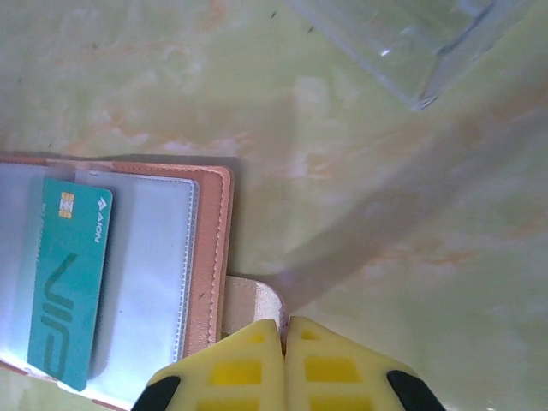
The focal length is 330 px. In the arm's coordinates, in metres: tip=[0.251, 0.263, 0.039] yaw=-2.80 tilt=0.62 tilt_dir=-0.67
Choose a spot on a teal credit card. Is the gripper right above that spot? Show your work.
Teal credit card: at (74, 209)
Going straight down, the gripper lands at: (310, 313)
Error right in the image ≈ -0.100 m
Error up in the image ≈ 0.042 m
Image right, in the arm's axes = (cos(yaw), sin(yaw)) = (cos(-2.80), sin(-2.80)) = (-0.942, -0.335)
Image up, in the arm's axes = (-sin(yaw), cos(yaw)) = (0.335, -0.942)
Move = error right · image right + error up · image up = -0.100 · (-0.942, -0.335) + 0.042 · (0.335, -0.942) = (0.108, -0.006) m
Target = tip + move = (0.251, 0.263) + (0.108, -0.006) = (0.359, 0.257) m
Distance to move = √(0.108² + (-0.006)²) = 0.108 m
Lined up (within 0.02 m)? 0.108 ≥ 0.02, so no
